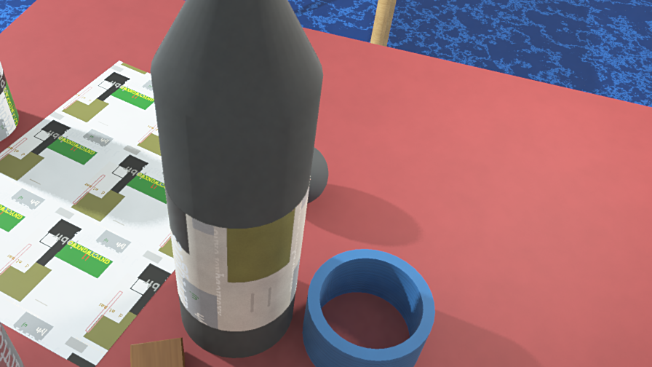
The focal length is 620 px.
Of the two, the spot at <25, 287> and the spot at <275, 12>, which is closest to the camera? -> the spot at <275, 12>
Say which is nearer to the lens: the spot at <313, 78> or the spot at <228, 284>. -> the spot at <313, 78>
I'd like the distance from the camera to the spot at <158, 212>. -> 21.5 in
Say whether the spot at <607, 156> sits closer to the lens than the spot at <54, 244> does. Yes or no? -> no
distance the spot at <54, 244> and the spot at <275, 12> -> 13.0 in
